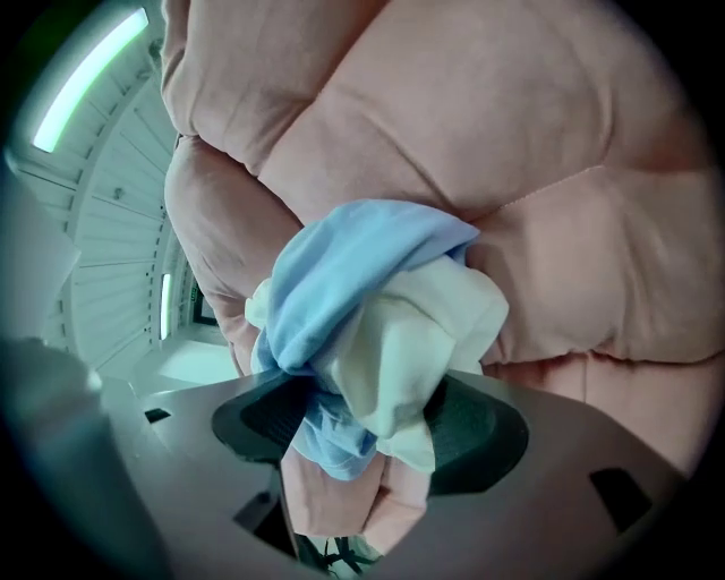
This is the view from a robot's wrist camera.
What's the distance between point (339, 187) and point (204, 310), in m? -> 5.60 m
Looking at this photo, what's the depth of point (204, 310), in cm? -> 365 cm
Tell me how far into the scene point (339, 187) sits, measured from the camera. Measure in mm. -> 120 mm
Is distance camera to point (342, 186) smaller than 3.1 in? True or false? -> False
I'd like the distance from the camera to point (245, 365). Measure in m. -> 0.18 m
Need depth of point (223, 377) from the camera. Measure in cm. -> 237 cm
